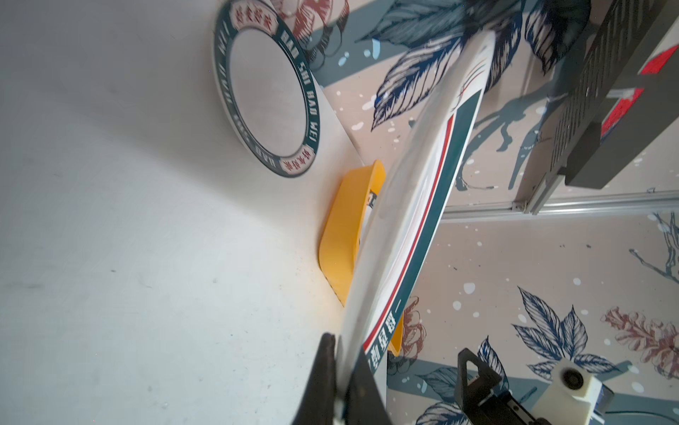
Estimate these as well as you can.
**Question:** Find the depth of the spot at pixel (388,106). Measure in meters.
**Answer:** approximately 0.467 m

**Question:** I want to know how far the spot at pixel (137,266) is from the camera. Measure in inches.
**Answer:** approximately 6.1 in

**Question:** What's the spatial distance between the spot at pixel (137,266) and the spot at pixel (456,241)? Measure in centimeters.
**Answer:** approximately 81.9 cm

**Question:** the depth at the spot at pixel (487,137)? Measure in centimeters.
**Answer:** approximately 51.8 cm

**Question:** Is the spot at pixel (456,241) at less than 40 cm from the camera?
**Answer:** no

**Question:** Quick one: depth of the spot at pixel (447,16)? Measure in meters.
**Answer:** approximately 0.322 m

